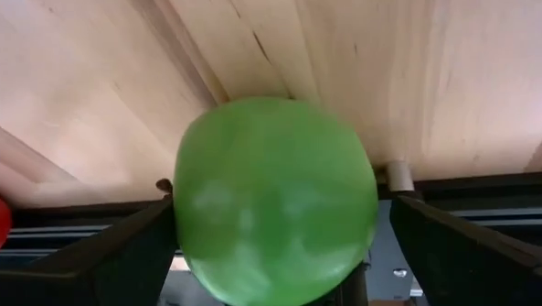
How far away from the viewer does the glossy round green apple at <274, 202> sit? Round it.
Approx. 9 centimeters

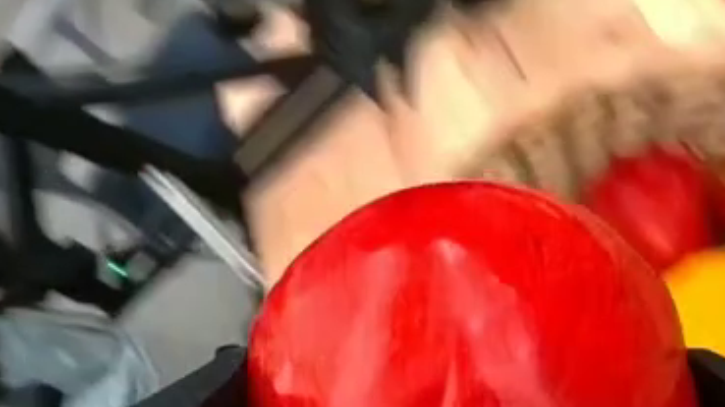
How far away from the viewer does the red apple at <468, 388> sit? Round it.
Approx. 8 centimeters

